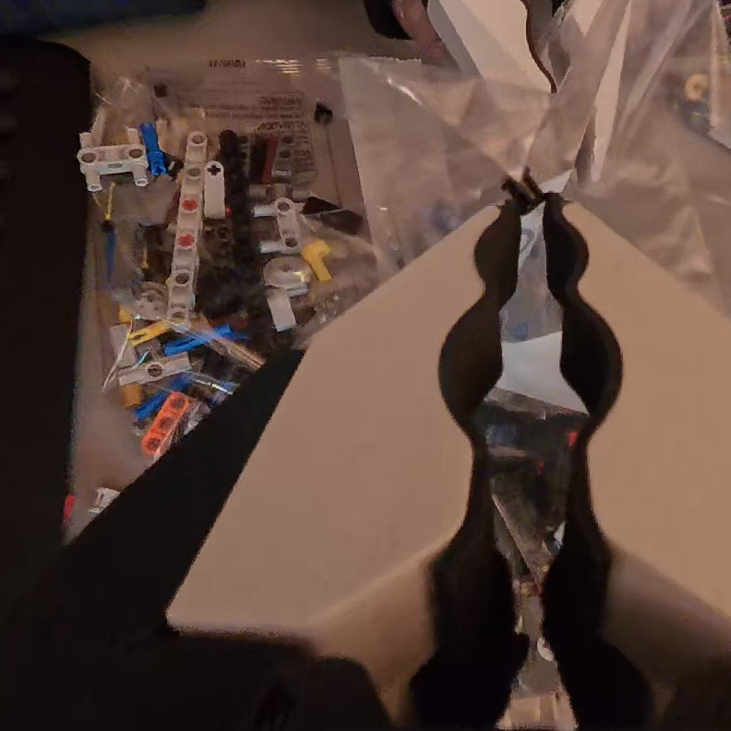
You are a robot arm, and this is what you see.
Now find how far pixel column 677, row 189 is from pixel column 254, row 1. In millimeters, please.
261 millimetres.
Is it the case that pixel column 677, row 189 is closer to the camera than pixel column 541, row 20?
Yep.
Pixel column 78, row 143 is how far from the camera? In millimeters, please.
317 millimetres.
